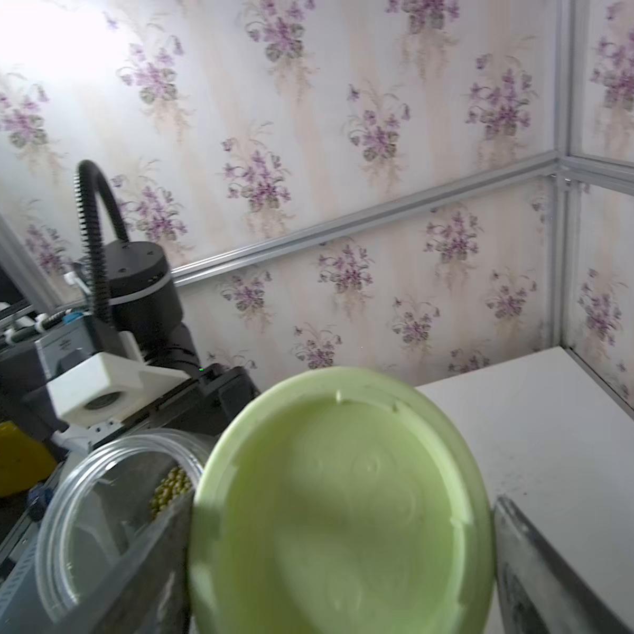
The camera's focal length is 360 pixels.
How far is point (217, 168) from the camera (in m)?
0.636
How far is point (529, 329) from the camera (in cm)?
83.5
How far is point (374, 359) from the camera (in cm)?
85.0
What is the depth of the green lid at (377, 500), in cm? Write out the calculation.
Actual span ≈ 7.0 cm
Endpoints: (195, 500), (487, 500)
Apparent span = 487 - 195 = 292 px
Distance from the camera = focal length · actual span / apparent span = 360 · 7.0 / 292 = 8.6 cm
